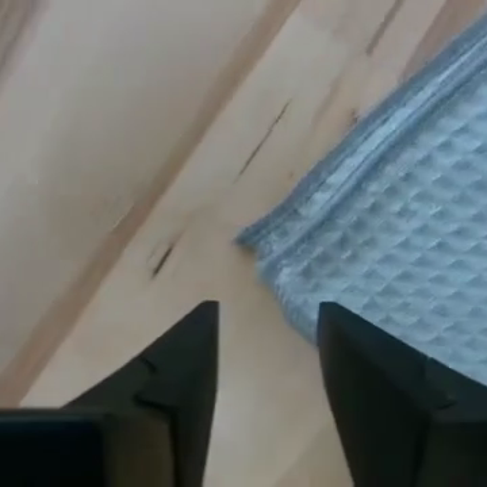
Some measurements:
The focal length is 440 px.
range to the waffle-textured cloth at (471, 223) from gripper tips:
7cm
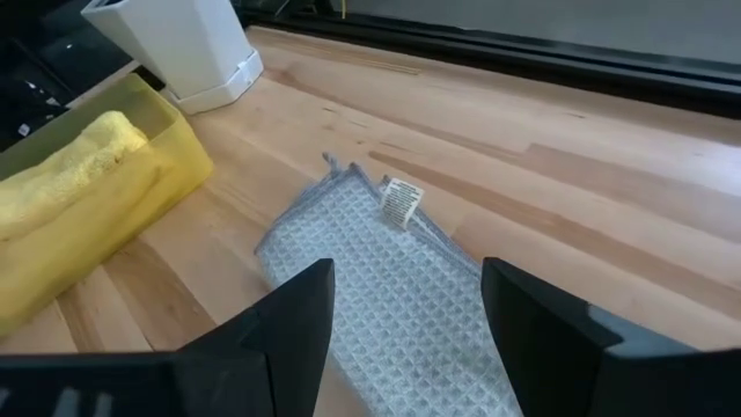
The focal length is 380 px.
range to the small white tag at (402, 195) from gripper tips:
17cm
